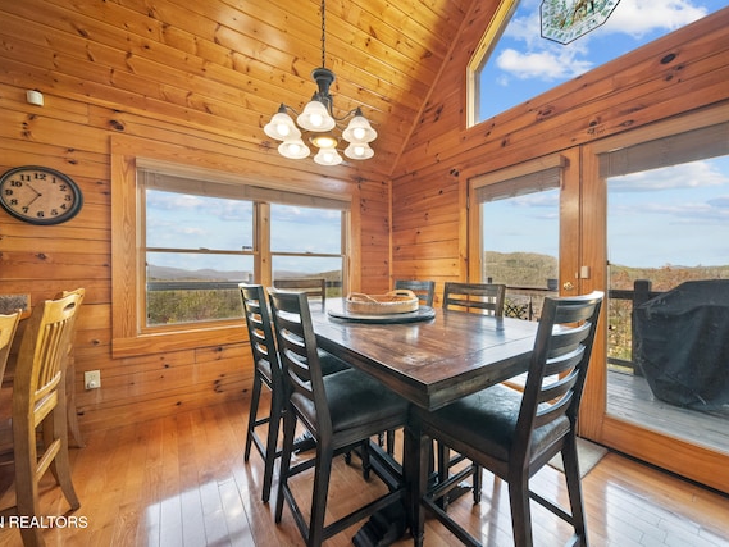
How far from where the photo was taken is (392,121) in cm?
325

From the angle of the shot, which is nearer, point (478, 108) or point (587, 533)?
point (587, 533)

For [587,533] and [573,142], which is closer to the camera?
[587,533]

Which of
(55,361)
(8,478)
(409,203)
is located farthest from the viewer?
(409,203)

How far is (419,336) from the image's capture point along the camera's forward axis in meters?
1.31

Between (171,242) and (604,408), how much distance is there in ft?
11.3

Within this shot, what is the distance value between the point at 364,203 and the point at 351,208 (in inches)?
8.0

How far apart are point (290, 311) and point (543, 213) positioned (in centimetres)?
211

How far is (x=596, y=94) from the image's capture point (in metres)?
1.93

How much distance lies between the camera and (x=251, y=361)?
2.87m

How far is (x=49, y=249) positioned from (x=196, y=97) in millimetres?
1496

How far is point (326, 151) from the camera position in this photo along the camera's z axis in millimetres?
1863

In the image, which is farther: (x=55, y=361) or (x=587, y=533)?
(x=55, y=361)

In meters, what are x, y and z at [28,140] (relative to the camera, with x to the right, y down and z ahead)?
(-2.18, -0.87, 2.15)

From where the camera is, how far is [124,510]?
155cm

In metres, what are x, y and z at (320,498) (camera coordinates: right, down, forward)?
(-0.15, 0.82, 1.13)

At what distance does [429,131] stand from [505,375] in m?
2.89

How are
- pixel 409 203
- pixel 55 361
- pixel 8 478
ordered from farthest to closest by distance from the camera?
pixel 409 203 > pixel 8 478 > pixel 55 361

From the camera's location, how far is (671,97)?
1607 millimetres

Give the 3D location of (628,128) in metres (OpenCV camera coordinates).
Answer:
(1.61, -0.88, 1.77)

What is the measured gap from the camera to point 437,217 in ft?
10.4

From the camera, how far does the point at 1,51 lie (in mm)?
2025

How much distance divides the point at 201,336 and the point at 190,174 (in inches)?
52.7
